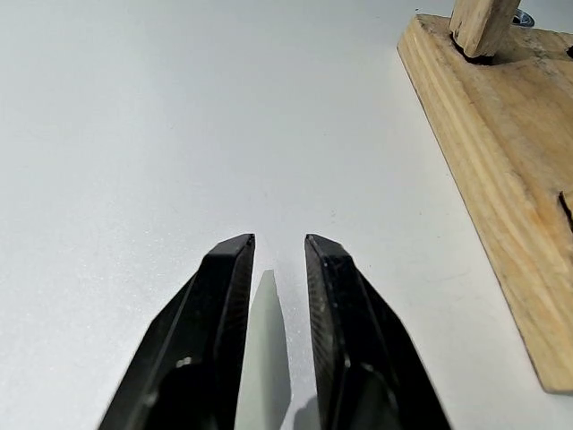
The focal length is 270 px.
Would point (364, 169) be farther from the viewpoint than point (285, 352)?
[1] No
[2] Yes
[2] Yes
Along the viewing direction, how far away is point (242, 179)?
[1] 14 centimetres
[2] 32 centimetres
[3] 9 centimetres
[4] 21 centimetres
[1] 14 centimetres
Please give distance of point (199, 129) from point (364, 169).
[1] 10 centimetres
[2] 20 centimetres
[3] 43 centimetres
[1] 10 centimetres
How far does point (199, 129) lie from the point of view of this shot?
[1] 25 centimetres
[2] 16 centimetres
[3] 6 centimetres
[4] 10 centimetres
[2] 16 centimetres
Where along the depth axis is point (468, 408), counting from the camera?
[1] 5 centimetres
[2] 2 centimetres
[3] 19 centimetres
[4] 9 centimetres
[4] 9 centimetres
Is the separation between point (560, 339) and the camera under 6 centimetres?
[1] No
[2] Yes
[1] No
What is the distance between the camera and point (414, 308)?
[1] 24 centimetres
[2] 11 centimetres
[2] 11 centimetres
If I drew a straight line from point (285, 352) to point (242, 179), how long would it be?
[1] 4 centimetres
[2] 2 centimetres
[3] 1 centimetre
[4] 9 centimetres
[4] 9 centimetres
